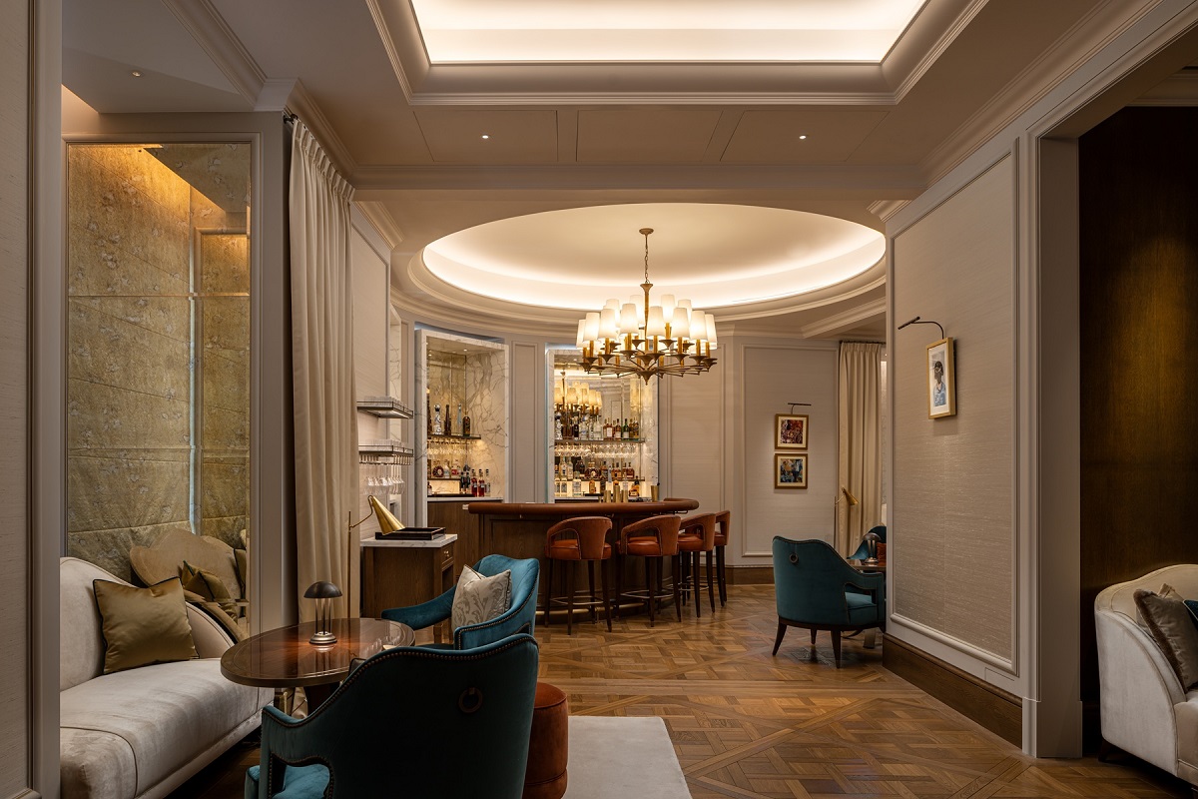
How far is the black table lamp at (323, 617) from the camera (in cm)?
325.8
